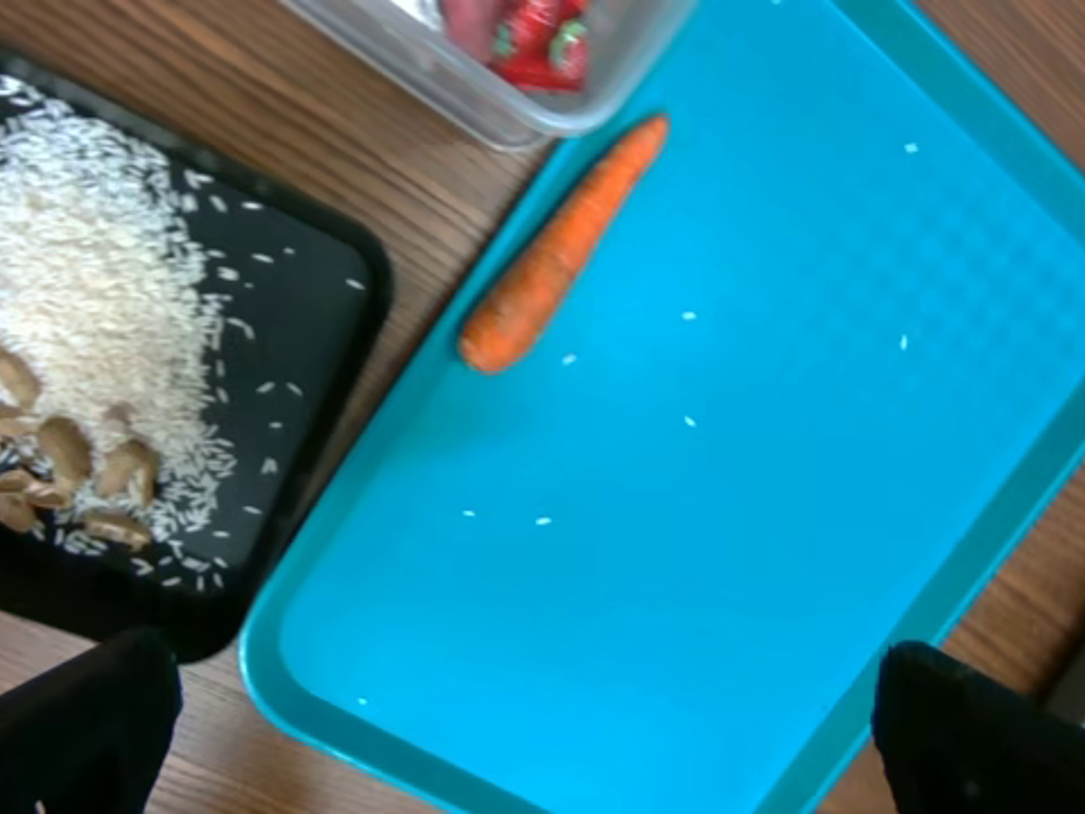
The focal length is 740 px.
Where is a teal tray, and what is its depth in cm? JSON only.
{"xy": [634, 532], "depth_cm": 34.7}
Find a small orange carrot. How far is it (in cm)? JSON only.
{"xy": [509, 319], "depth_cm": 29.0}
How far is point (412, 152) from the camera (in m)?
0.301
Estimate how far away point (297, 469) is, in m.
0.315
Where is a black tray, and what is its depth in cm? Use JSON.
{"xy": [313, 304], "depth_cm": 30.2}
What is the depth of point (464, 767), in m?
0.358
